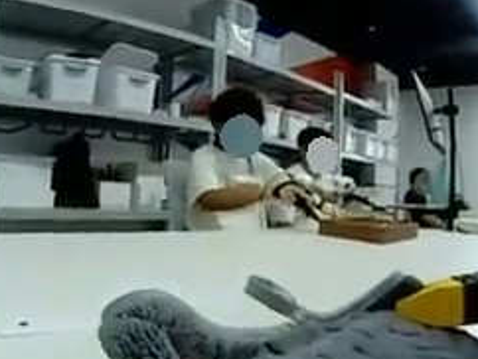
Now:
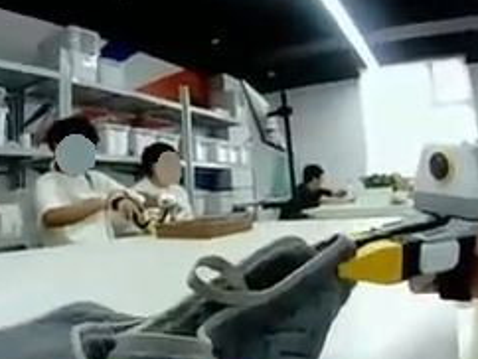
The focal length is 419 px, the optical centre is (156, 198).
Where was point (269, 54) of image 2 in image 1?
[423, 48]
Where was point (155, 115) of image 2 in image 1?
[305, 99]
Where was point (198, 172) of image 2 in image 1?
[345, 164]
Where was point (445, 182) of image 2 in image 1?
moved
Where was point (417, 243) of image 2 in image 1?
moved
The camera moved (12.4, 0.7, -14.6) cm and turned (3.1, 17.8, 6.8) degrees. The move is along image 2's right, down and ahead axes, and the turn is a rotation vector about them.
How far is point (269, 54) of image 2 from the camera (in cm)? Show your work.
In image 1: (423, 48)
Lens distortion: too large to triangulate
Depth by eye ≈ 473.9 cm
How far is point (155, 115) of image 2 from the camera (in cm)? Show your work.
In image 1: (305, 99)
Lens distortion: too large to triangulate
Depth by eye ≈ 402.7 cm
